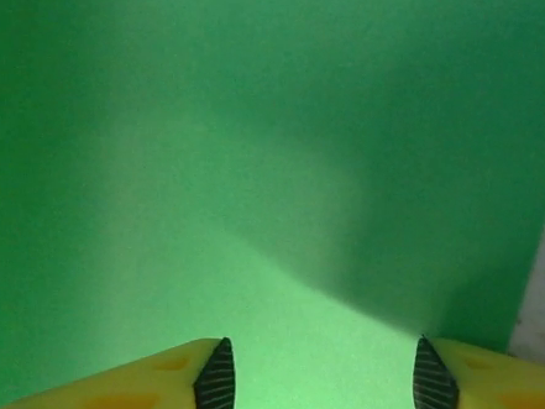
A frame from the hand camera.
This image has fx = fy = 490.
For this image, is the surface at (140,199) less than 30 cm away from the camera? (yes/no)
Yes.
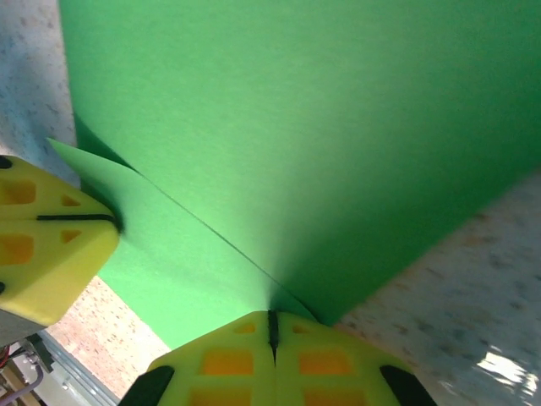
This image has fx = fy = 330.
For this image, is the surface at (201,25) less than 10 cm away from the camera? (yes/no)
Yes.
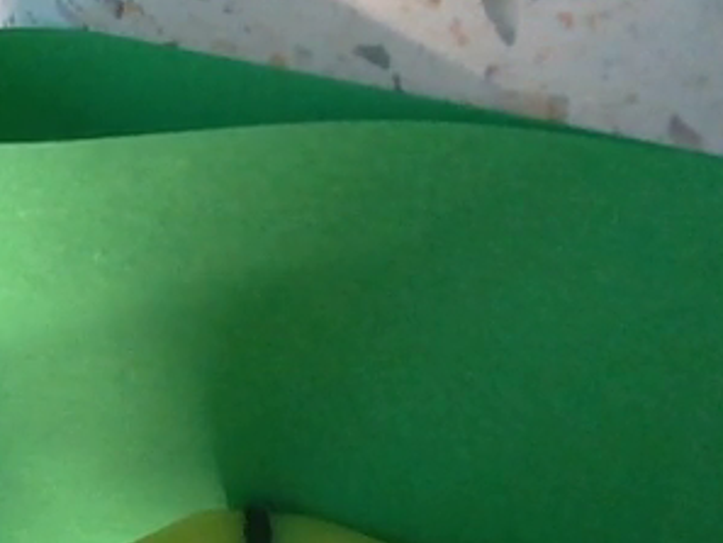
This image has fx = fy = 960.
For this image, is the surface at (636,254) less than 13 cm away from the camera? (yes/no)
Yes.
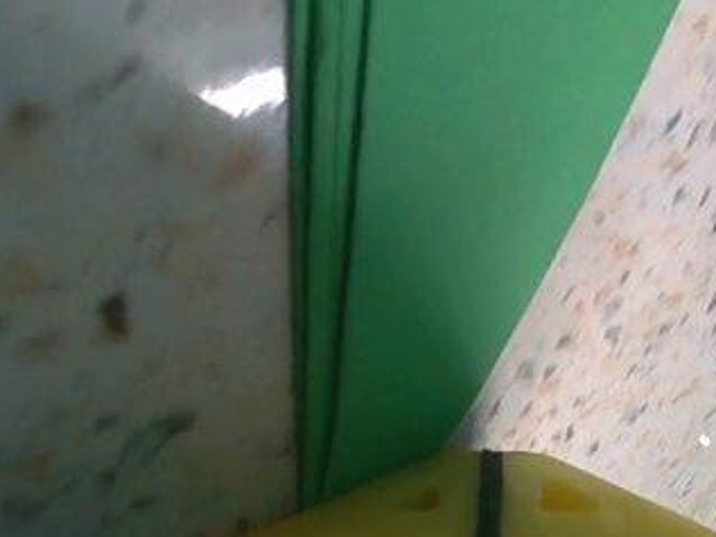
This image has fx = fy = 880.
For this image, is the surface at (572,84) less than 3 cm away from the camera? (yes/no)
No.
